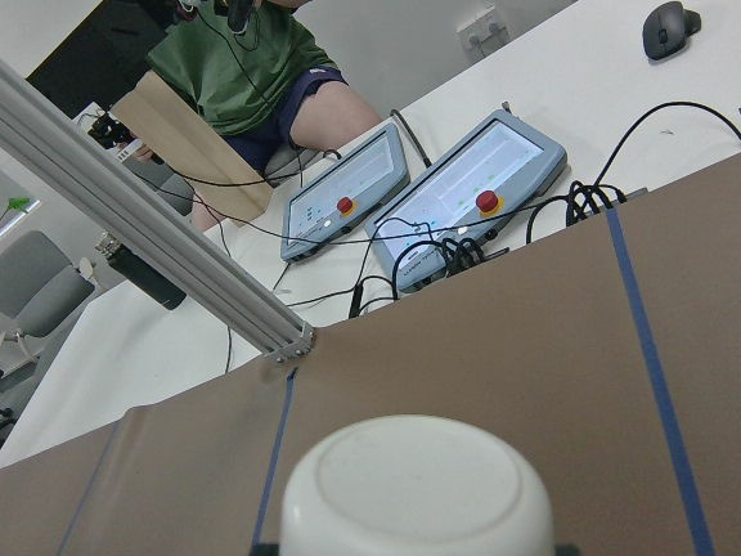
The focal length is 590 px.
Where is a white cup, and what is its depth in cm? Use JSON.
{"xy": [407, 484], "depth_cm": 14.1}
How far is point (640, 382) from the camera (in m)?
0.44
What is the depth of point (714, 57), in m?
0.77
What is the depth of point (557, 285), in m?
0.55
